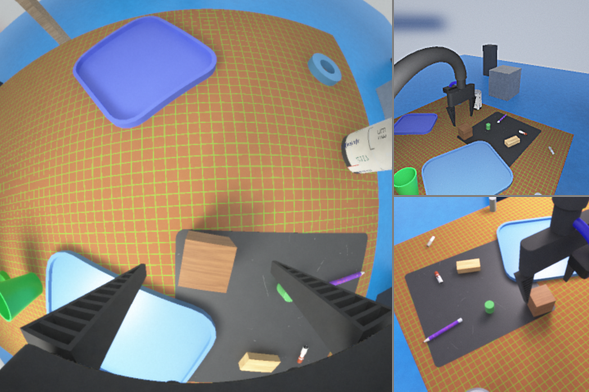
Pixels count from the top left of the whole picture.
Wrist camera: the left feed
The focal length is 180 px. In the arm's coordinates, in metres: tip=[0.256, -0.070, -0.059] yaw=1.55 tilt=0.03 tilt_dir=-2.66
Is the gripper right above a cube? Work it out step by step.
Cube: at (207, 262)
Spot straight below the gripper: (208, 258)
Gap right in the image ≈ -0.001 m
Gap up in the image ≈ -0.004 m
Image right, in the arm's axes = (cos(yaw), sin(yaw)) = (cos(1.55), sin(1.55)) = (0.021, 1.000)
Image up, in the arm's axes = (-sin(yaw), cos(yaw)) = (-1.000, 0.021)
Move = gap right × image right + gap up × image up = -0.001 × (0.021, 1.000) + (-0.004) × (-1.000, 0.021) = (0.004, -0.001) m
Goal = tip + move = (0.256, -0.070) + (0.004, -0.001) = (0.260, -0.071) m
Length of the move = √(0.004² + (-0.001)²) = 0.004 m
Lined up (within 0.02 m)? 0.004 < 0.02, so yes
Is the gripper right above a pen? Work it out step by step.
Pen: at (347, 278)
Spot straight below the gripper: (208, 258)
Gap right in the image ≈ 0.243 m
Gap up in the image ≈ -0.071 m
Image right, in the arm's axes = (cos(yaw), sin(yaw)) = (cos(1.55), sin(1.55)) = (0.021, 1.000)
Image up, in the arm's axes = (-sin(yaw), cos(yaw)) = (-1.000, 0.021)
Move = gap right × image right + gap up × image up = 0.243 × (0.021, 1.000) + (-0.071) × (-1.000, 0.021) = (0.076, 0.242) m
Goal = tip + move = (0.256, -0.070) + (0.076, 0.242) = (0.332, 0.172) m
Length of the move = √(0.076² + 0.242²) = 0.254 m
Lined up (within 0.02 m)? 0.254 ≥ 0.02, so no
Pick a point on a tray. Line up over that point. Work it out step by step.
Tray: at (146, 327)
Spot straight below the gripper: (208, 258)
Gap right in the image ≈ -0.092 m
Gap up in the image ≈ -0.135 m
Image right, in the arm's axes = (cos(yaw), sin(yaw)) = (cos(1.55), sin(1.55)) = (0.021, 1.000)
Image up, in the arm's axes = (-sin(yaw), cos(yaw)) = (-1.000, 0.021)
Move = gap right × image right + gap up × image up = -0.092 × (0.021, 1.000) + (-0.135) × (-1.000, 0.021) = (0.133, -0.095) m
Goal = tip + move = (0.256, -0.070) + (0.133, -0.095) = (0.389, -0.165) m
Length of the move = √(0.133² + (-0.095)²) = 0.163 m
Lined up before moving (within 0.02 m)? 0.163 ≥ 0.02, so no
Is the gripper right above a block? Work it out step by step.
Block: at (258, 362)
Spot straight below the gripper: (208, 258)
Gap right in the image ≈ 0.091 m
Gap up in the image ≈ -0.213 m
Image right, in the arm's axes = (cos(yaw), sin(yaw)) = (cos(1.55), sin(1.55)) = (0.021, 1.000)
Image up, in the arm's axes = (-sin(yaw), cos(yaw)) = (-1.000, 0.021)
Move = gap right × image right + gap up × image up = 0.091 × (0.021, 1.000) + (-0.213) × (-1.000, 0.021) = (0.215, 0.087) m
Goal = tip + move = (0.256, -0.070) + (0.215, 0.087) = (0.471, 0.017) m
Length of the move = √(0.215² + 0.087²) = 0.232 m
Lined up (within 0.02 m)? 0.232 ≥ 0.02, so no
